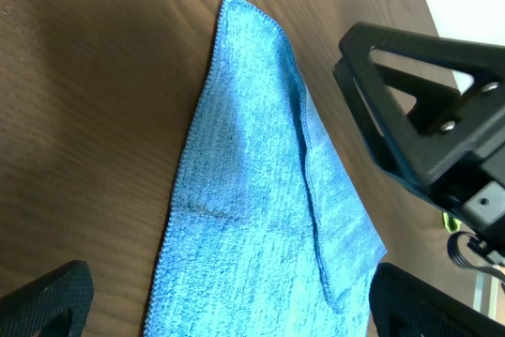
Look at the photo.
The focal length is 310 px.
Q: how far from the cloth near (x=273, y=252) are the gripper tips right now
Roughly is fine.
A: 6 in
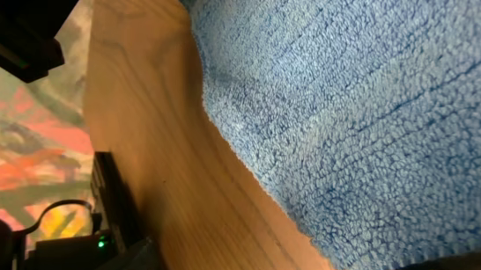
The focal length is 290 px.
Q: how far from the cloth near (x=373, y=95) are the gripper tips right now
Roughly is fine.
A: 3 in
